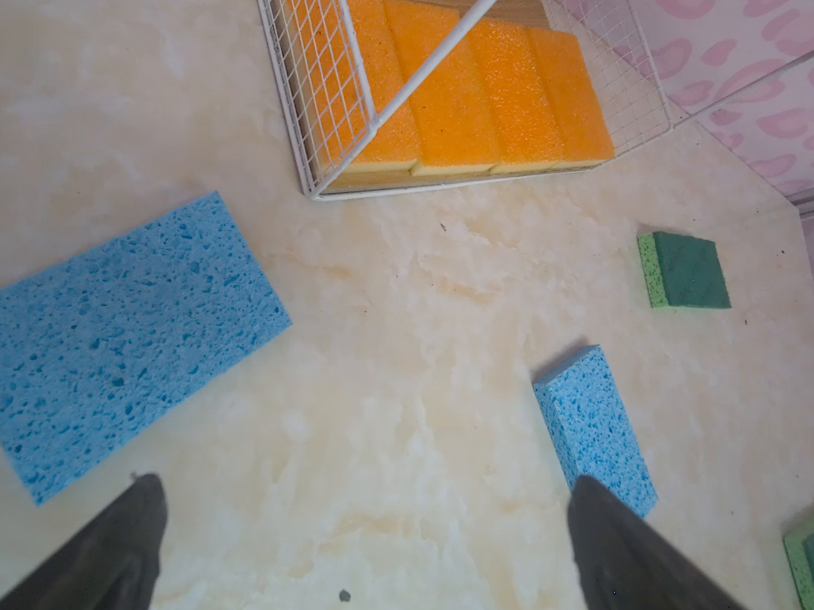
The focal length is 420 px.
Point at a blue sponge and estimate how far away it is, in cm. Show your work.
Pixel: (77, 355)
Endpoints: (72, 258), (165, 412)
Size in pixels = √((165 - 72)² + (412 - 258)²) = 180 px
Physical size ≈ 7.3 cm
Distance from the camera = focal length × physical size / size in pixels = 420 × 7.3 / 180 = 17.0 cm
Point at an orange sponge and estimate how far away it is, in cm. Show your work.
Pixel: (588, 146)
Endpoints: (558, 32), (587, 165)
Size in pixels = √((587 - 558)² + (165 - 32)²) = 136 px
Physical size ≈ 11.9 cm
Distance from the camera = focal length × physical size / size in pixels = 420 × 11.9 / 136 = 36.8 cm
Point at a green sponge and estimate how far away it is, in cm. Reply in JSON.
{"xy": [685, 279], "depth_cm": 41.4}
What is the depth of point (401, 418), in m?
0.253
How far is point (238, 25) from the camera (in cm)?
26.4
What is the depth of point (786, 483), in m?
0.453
